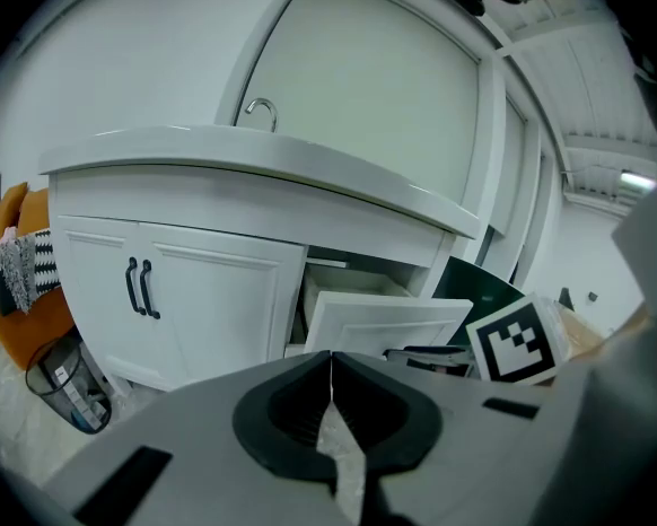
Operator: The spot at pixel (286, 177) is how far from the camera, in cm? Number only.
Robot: 22.4
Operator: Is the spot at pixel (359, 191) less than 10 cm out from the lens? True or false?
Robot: false
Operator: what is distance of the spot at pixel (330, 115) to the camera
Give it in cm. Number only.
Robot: 75.1
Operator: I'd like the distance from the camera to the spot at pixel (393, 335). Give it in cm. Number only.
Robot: 22.8
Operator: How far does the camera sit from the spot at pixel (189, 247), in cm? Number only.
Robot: 23.2
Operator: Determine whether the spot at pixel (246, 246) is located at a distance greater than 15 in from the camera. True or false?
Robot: false
